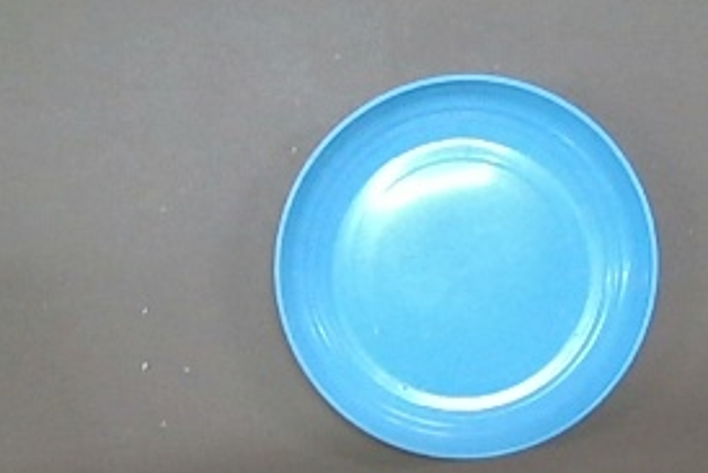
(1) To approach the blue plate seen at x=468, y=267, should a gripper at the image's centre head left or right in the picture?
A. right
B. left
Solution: A.
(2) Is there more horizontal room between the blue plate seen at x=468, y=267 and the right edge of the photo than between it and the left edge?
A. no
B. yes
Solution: A.
